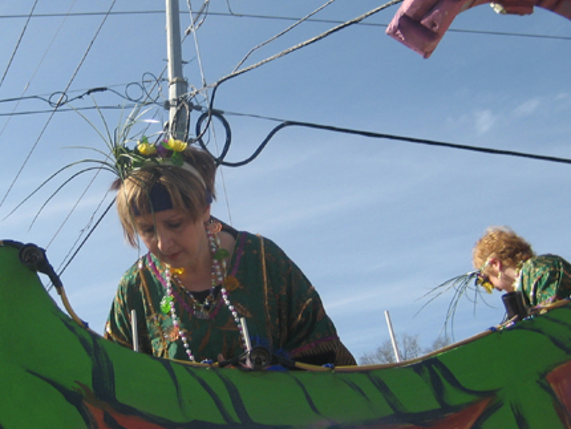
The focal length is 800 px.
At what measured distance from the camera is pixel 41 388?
1.40 m

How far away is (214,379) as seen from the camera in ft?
5.09

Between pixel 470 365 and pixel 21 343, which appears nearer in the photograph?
pixel 21 343

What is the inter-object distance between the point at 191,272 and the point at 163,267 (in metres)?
0.08

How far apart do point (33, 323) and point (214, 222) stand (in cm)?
105

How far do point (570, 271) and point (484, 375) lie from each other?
107 cm

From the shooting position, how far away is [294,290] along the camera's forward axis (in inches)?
91.4

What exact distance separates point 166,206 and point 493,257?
1.78 meters

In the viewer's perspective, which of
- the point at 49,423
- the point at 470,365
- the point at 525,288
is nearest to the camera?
the point at 49,423

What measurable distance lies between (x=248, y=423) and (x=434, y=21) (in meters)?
1.05

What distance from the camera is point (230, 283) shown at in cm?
228

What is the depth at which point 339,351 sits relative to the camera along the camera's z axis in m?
2.20

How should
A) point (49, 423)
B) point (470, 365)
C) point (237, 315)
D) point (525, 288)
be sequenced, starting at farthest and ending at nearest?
point (525, 288), point (237, 315), point (470, 365), point (49, 423)

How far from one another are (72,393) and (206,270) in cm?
93

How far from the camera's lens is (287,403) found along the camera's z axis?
1578mm

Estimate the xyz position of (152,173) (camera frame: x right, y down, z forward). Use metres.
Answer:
(-0.37, -0.11, 2.19)

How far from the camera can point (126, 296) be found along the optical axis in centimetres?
232

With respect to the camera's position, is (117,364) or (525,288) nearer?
(117,364)

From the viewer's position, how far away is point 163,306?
224cm

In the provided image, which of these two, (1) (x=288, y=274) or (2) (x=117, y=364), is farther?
(1) (x=288, y=274)

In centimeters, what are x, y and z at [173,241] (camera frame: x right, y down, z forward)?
(-31, 7, 218)

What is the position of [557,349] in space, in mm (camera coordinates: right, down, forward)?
(563, 284, 1767)

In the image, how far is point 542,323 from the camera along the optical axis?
5.87ft
